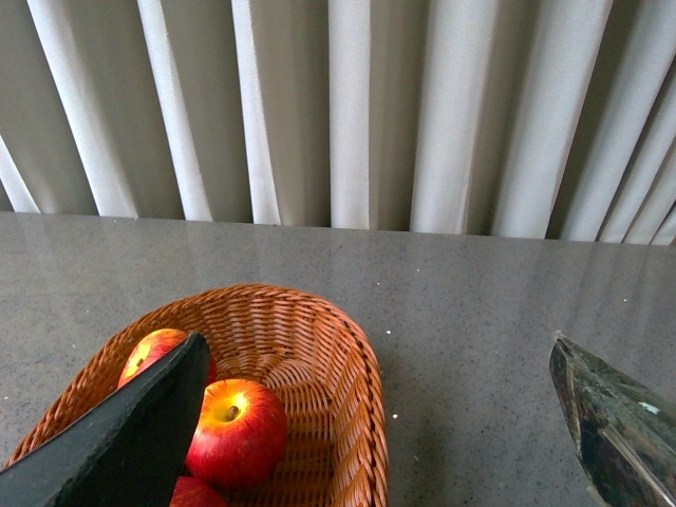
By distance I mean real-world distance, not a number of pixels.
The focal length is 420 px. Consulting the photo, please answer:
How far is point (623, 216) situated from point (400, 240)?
33.3 centimetres

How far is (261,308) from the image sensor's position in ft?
1.381

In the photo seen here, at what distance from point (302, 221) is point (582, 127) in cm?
43.5

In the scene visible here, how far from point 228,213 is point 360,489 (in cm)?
56.5

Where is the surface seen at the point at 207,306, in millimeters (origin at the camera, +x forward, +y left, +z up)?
(414, 127, -46)

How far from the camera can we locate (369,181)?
63.0 centimetres

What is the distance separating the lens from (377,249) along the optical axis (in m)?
0.638

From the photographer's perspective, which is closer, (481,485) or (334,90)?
(481,485)

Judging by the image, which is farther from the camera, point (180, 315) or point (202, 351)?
point (180, 315)

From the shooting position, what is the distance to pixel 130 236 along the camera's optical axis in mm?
689

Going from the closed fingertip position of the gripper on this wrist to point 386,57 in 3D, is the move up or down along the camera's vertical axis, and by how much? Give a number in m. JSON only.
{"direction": "up", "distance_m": 0.288}

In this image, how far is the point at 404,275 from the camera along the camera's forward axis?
57.4 centimetres

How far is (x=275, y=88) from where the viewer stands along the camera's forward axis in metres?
0.571

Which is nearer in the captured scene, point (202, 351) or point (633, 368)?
point (202, 351)

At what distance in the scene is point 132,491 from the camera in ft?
0.231

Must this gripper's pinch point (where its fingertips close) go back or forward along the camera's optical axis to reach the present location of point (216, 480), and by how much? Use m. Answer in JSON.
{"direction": "forward", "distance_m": 0.162}

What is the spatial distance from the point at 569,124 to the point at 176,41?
1.752ft

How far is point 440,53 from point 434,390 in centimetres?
41.3

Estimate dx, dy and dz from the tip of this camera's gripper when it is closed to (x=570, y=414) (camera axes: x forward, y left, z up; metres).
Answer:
(-0.012, -0.041, -0.012)

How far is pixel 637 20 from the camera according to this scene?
1.649ft

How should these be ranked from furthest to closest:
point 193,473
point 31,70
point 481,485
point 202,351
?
point 31,70 > point 481,485 > point 193,473 > point 202,351

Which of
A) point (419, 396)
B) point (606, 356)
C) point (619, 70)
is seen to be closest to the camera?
point (419, 396)

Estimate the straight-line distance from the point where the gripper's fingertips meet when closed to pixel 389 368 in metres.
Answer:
0.337

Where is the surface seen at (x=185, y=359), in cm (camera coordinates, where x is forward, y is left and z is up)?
(8.7, 3.1, -2.1)

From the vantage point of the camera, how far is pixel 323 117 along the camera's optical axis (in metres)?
0.636

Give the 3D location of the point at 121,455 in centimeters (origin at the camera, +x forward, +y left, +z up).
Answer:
(6.7, 3.4, -3.1)

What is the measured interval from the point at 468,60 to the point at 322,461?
1.586 feet
